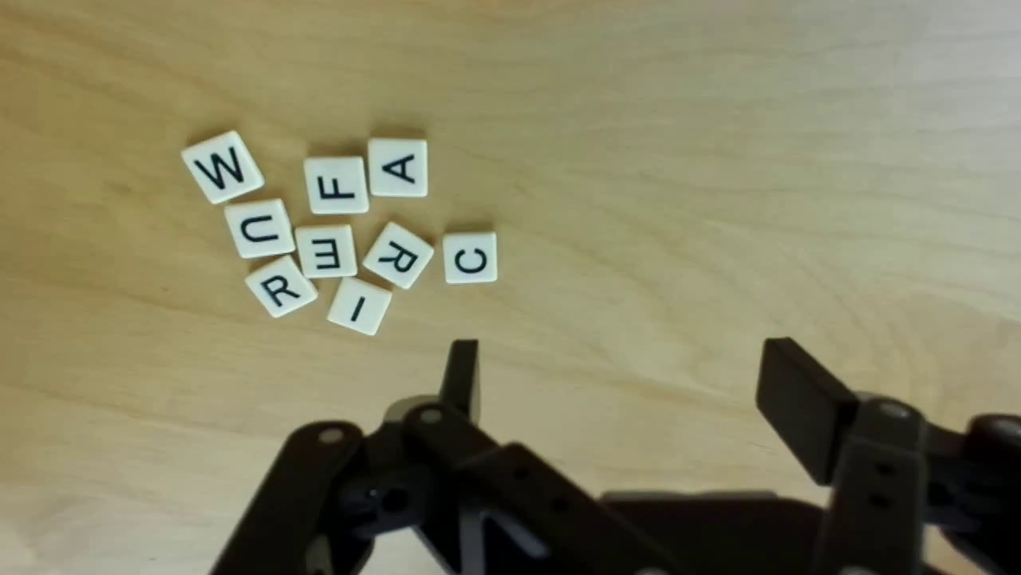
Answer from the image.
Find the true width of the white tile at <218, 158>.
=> 20 millimeters.
